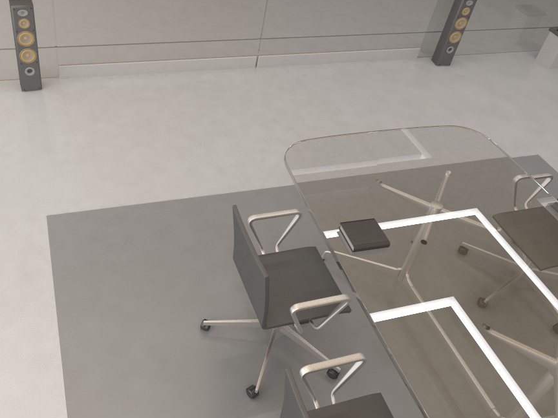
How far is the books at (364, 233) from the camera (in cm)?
261.9
